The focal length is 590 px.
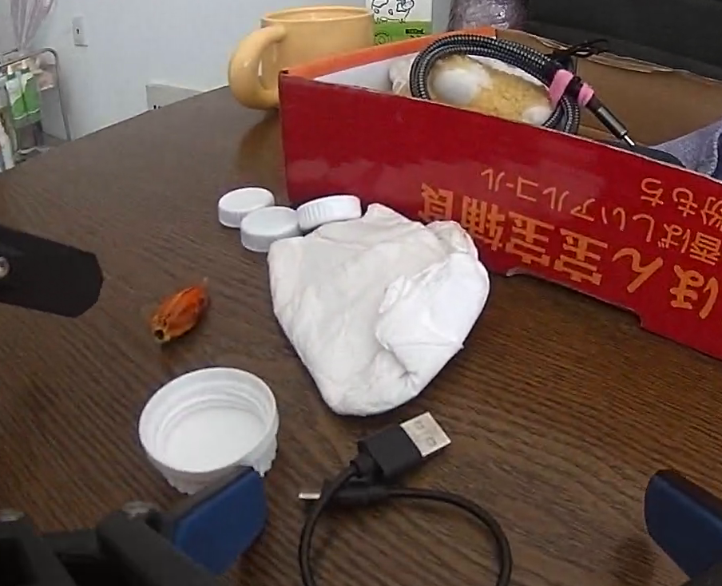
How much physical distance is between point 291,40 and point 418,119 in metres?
0.246

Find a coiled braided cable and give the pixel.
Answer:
[492,45]

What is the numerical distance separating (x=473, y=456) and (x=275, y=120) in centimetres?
34.7

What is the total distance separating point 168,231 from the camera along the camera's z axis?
29.7cm

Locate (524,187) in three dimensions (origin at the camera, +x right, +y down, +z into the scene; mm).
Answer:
(61, -41, 219)

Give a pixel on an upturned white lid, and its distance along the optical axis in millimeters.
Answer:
[209,437], 171 millimeters

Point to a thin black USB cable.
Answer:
[405,536]

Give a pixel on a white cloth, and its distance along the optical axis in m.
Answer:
(377, 309), 0.203 m

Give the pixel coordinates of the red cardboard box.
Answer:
(616, 237)

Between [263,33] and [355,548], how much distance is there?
387 millimetres

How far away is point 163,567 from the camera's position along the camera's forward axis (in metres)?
0.071

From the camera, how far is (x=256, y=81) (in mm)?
426

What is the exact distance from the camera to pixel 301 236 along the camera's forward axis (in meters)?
0.261

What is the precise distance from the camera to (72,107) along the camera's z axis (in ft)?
5.226

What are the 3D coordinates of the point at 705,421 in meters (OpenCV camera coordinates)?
(0.115, 0.043, 0.172)

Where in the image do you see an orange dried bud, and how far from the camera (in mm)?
[181, 313], 221 mm

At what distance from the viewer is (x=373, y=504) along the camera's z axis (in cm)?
15.6

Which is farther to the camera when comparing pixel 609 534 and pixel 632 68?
pixel 632 68

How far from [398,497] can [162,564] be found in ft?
0.314

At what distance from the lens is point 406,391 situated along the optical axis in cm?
17.7

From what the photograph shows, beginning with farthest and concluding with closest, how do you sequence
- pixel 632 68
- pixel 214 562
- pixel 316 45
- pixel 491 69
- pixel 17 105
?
pixel 17 105 → pixel 316 45 → pixel 632 68 → pixel 491 69 → pixel 214 562

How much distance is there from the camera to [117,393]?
0.197m

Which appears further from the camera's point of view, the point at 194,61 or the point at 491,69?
the point at 194,61
